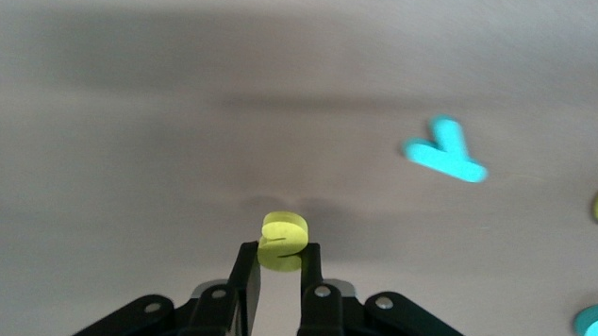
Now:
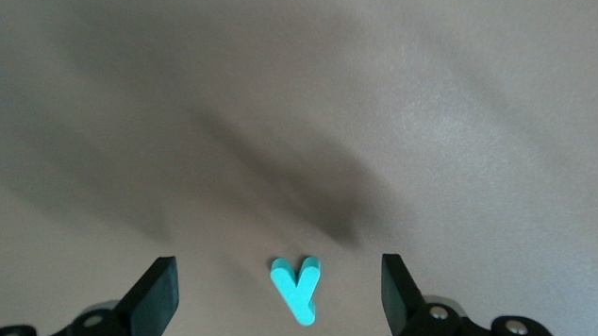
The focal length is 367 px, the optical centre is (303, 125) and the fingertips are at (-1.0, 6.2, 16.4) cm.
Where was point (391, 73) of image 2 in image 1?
out of view
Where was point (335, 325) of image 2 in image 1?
[510, 163]
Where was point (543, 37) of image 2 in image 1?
out of view
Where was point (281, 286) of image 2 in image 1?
[427, 161]
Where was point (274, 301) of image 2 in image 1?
[431, 178]
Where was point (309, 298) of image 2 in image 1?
[465, 154]
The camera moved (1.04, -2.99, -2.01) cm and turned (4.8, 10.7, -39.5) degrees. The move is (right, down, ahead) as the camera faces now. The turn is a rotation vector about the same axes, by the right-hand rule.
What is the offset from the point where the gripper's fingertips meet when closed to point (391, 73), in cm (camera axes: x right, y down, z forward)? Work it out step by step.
In image 1: out of view, so can't triangulate
Depth ≈ 15.7 cm
Right of the camera = (x - centre x) · depth / focal length = (391 - 303) · 15.7 / 367 = 3.8 cm
Down from the camera = (y - centre y) · depth / focal length = (73 - 125) · 15.7 / 367 = -2.2 cm
Offset = (right, down, depth) - fingertips = (3.8, -2.2, 15.7) - (-1.0, 6.2, 16.4) = (4.8, -8.4, -0.7) cm
If I closed now, would that point be between the fingertips? no
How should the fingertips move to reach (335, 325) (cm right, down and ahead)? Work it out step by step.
In image 1: (510, 163)
Lens distortion: small
With the camera's turn undone = (510, 163) rotated by (-4.8, -10.7, 39.5) degrees = (360, 285)
Shift in y = 285 - 325 = -40 px
Pixels from centre = 285 - 125 = 160 px
Depth = (focal length · move down - pixels from centre · move ahead) / shift = (367 · (-2.99) - 160 · (-2.01)) / (-40) = (-1097.33 - (-321.6)) / (-40) = -775.73 / (-40) = 19.4 cm
Right of the camera = (x - centre x) · depth / focal length = (335 - 303) · 19.4 / 367 = 1.7 cm
Down from the camera = (y - centre y) · depth / focal length = (325 - 125) · 19.4 / 367 = 10.6 cm
Offset = (right, down, depth) - fingertips = (1.7, 10.6, 19.4) - (-1.0, 6.2, 16.4) = (2.7, 4.4, 3.0) cm
If I closed now, would that point be between the fingertips? no
